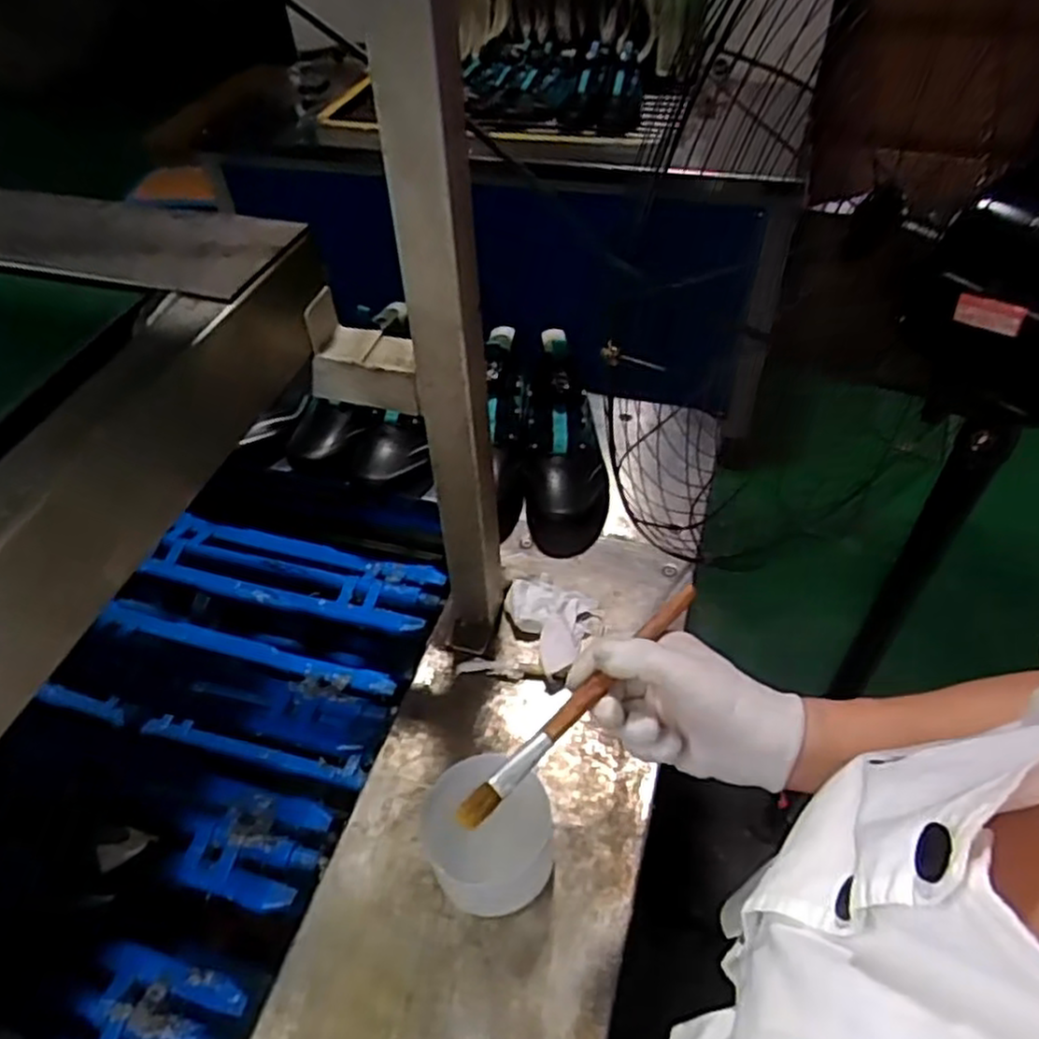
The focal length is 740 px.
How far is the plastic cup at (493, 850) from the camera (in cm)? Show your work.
Edges: (486, 753), (486, 917)
Real size across the line of sight ≈ 12.3 cm
Size in the image = 917 - 753 = 164 px
Depth = focal length × real size / size in the image = 740 × 12.3 / 164 = 55.5 cm
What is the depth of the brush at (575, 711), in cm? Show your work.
Edges: (695, 589), (460, 824)
Real size across the line of sight ≈ 18.9 cm
Size in the image = √((695 - 460)² + (824 - 589)²) = 332 px
Depth = focal length × real size / size in the image = 740 × 18.9 / 332 = 42.1 cm
